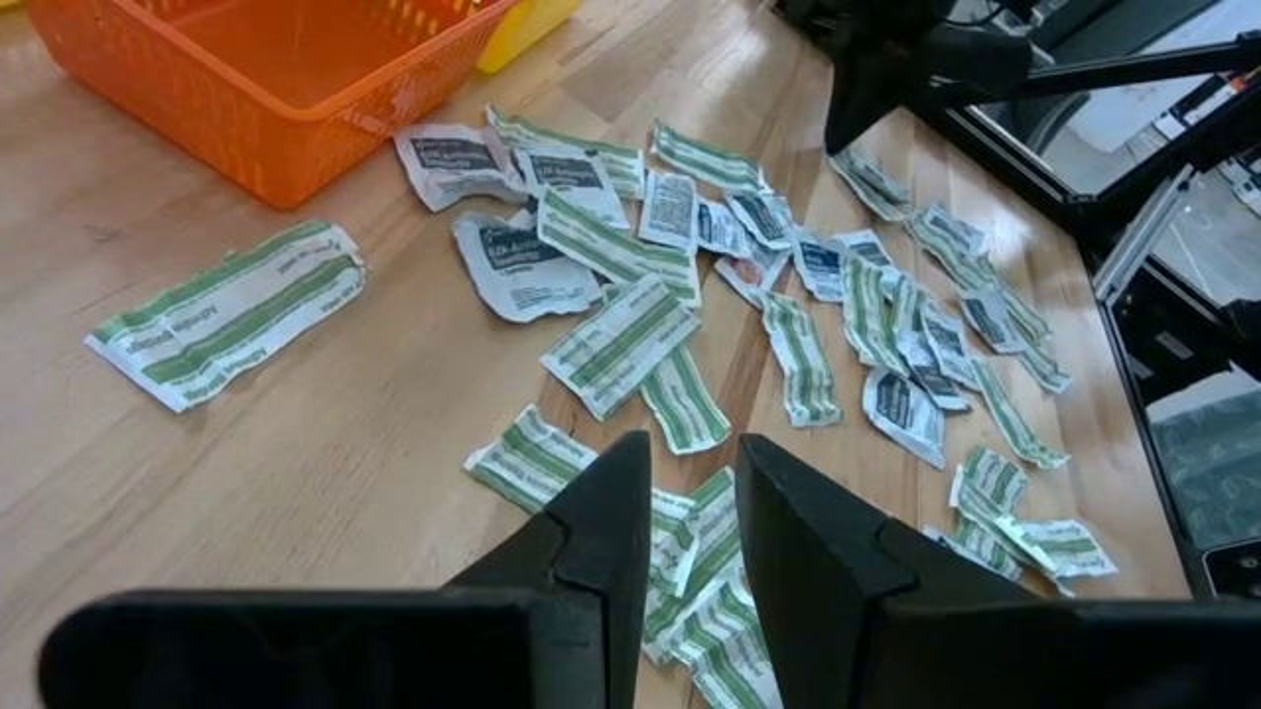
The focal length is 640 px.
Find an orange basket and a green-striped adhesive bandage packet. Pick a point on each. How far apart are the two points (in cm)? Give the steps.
Orange basket: at (351, 60), depth ≈ 29.5 cm
Green-striped adhesive bandage packet: at (203, 333), depth ≈ 19.7 cm
Gap across the image ≈ 13.2 cm
Depth gap = 29.5 - 19.7 = 9.8 cm
Total distance = sqrt(gap across the image^2 + depth gap^2) = sqrt(13.2^2 + 9.8^2) = 16.4 cm
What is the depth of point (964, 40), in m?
0.392
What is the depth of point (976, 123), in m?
0.695
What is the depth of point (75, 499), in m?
0.159
